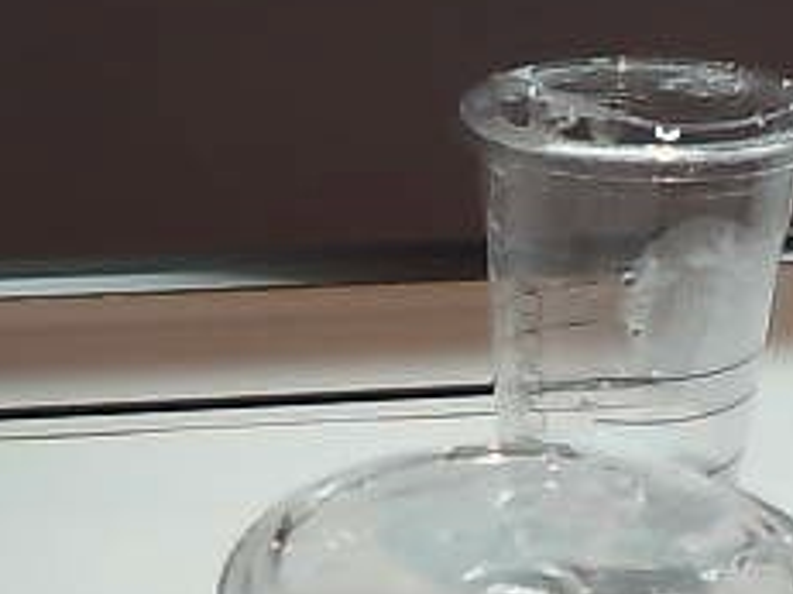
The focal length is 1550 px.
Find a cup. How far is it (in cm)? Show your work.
Pixel: (640, 176)
Edges: (488, 236), (773, 276)
Span in the image = sqrt((773 - 488)^2 + (276 - 236)^2) = 288 px
True span: about 7.5 cm
Distance from the camera = focal length * true span / span in the image = 1550 * 7.5 / 288 = 40.4 cm
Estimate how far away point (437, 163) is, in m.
0.683
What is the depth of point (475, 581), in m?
0.227
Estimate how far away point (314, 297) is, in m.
0.709
